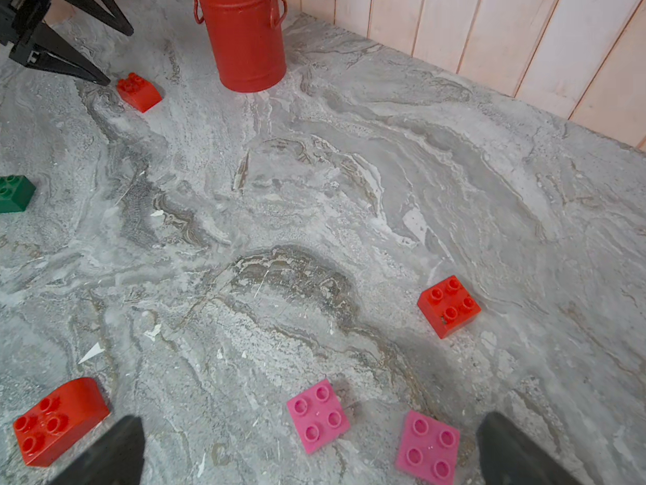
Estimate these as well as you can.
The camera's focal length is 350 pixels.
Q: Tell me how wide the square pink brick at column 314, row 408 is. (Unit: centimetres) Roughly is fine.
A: About 3 cm.
